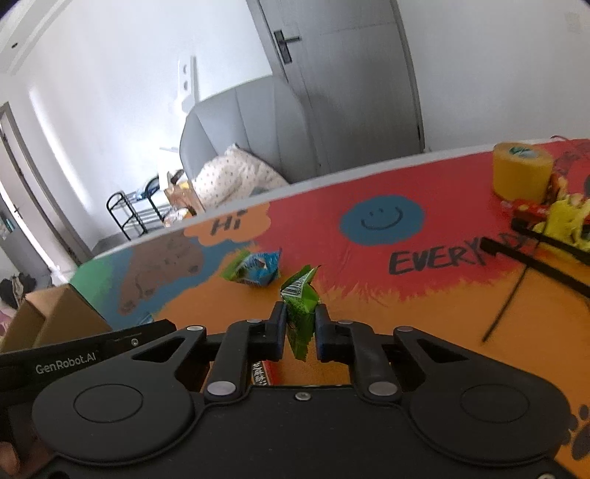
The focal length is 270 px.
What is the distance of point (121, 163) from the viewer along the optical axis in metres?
1.876

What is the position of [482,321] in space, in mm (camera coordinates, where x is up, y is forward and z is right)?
(-59, 172, 136)

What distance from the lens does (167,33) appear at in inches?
50.17

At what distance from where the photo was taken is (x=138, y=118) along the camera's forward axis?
165.0 centimetres

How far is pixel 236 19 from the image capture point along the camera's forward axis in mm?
1261

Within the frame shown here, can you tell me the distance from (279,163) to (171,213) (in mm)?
1209

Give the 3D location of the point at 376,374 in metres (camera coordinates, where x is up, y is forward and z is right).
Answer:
(-0.033, 0.062, 0.018)

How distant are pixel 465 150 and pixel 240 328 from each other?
438 mm

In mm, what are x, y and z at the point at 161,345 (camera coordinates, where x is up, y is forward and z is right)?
(-33, 77, -46)

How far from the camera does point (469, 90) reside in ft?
2.872

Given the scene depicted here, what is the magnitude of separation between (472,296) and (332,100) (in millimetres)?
1727

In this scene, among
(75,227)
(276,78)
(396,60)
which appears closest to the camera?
(276,78)

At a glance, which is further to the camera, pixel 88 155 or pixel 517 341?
pixel 88 155

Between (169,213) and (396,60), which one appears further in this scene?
(169,213)

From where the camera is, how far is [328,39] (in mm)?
1355

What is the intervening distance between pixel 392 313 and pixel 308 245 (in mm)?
128

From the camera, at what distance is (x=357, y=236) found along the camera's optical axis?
29.1 centimetres

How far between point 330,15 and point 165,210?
69.23 inches

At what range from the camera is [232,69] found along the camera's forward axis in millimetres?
1475

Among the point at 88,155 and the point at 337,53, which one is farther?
the point at 88,155

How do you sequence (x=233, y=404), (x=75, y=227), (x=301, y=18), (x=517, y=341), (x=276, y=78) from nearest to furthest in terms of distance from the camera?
(x=233, y=404), (x=517, y=341), (x=276, y=78), (x=301, y=18), (x=75, y=227)

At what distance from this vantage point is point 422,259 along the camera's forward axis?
239 millimetres

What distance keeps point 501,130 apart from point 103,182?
2.839 meters
